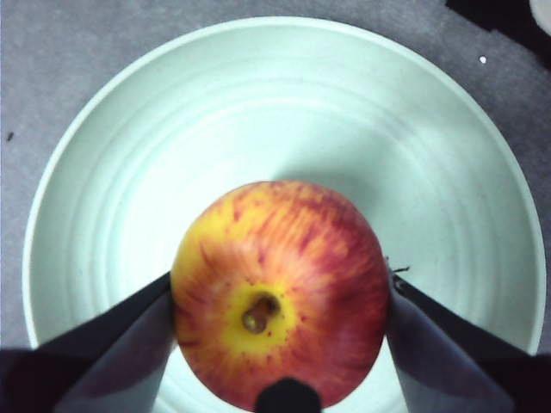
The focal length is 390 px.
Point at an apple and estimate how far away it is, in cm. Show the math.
Position in the image: (280, 281)
Edge pixels: (173, 299), (388, 289)
Size in pixels = sqrt((388 - 173)^2 + (299 - 289)^2) = 215 px
True size ≈ 6.0 cm
Depth = focal length * true size / size in pixels = 390 * 6.0 / 215 = 10.9 cm
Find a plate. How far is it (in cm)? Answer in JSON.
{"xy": [239, 102], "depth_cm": 17.4}
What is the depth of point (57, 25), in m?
0.189
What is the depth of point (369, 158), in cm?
17.1
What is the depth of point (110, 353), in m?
0.086
